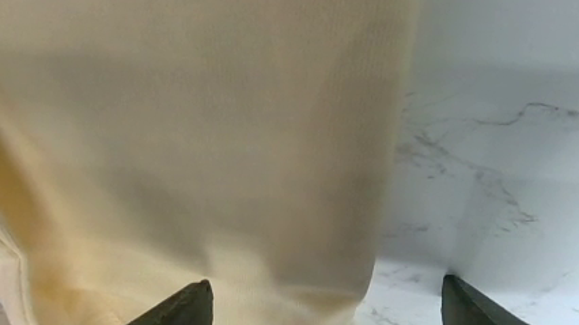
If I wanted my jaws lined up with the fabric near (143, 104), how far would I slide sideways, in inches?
1.4 in left
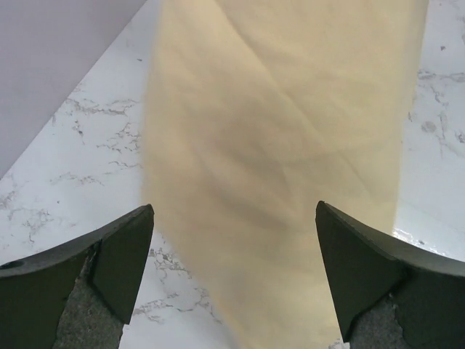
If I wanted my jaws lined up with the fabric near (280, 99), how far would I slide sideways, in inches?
1.9 in right
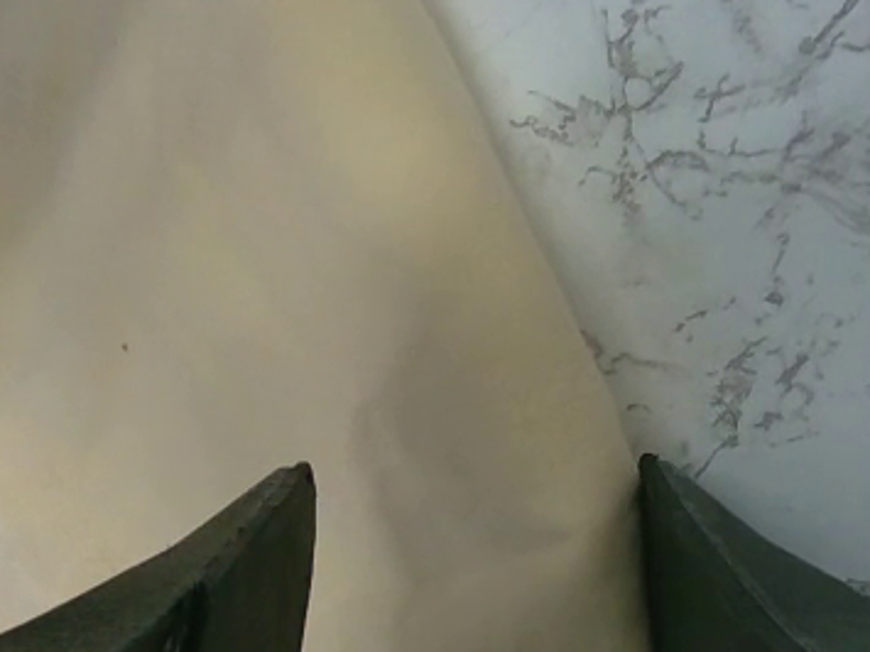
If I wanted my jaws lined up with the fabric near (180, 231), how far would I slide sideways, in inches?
2.5 in left
